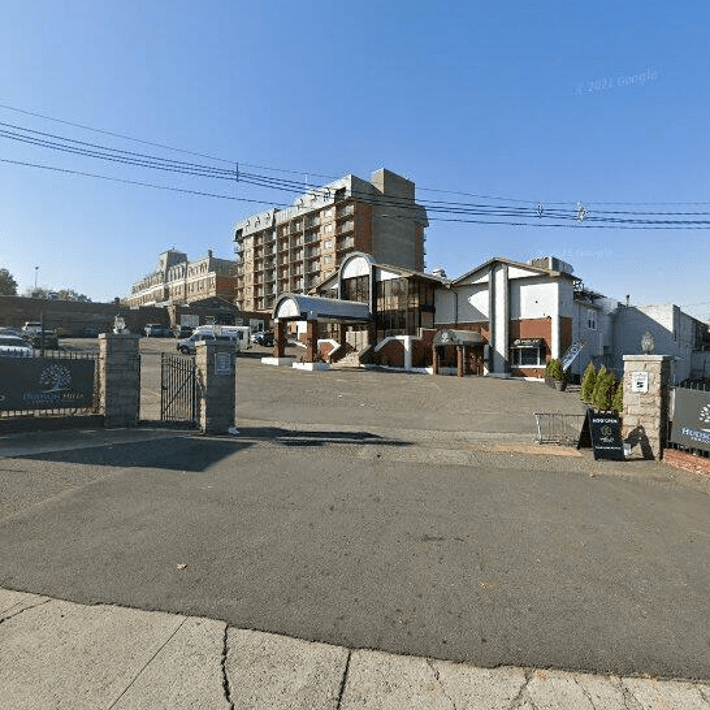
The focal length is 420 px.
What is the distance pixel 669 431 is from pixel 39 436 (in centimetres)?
1436

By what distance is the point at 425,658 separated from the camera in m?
3.14

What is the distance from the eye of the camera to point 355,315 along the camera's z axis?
1516 inches

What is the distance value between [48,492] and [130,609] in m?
3.94

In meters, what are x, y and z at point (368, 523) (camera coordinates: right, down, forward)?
(0.19, 2.24, 5.59)

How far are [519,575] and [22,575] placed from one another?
4956mm

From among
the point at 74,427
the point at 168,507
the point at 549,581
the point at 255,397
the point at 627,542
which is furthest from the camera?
the point at 255,397

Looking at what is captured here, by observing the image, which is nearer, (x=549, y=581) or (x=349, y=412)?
(x=549, y=581)

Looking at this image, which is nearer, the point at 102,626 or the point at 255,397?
the point at 102,626

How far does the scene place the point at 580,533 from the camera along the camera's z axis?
5.37 metres

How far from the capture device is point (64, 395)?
10.9 metres

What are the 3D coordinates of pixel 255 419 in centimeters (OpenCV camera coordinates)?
(-333, 217, 1435)

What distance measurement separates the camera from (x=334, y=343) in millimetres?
41551

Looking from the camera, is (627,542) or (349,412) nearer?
(627,542)

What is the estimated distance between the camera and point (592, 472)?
831cm

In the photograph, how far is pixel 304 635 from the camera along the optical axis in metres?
3.39

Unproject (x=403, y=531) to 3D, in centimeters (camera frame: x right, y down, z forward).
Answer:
(64, 226, 536)

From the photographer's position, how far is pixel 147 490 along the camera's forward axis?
6714 mm

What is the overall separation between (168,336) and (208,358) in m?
56.6

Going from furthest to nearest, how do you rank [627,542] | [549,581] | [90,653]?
[627,542]
[549,581]
[90,653]

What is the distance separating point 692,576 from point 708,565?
486 millimetres

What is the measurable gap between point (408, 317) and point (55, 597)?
116 ft

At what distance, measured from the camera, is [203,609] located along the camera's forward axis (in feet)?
12.2
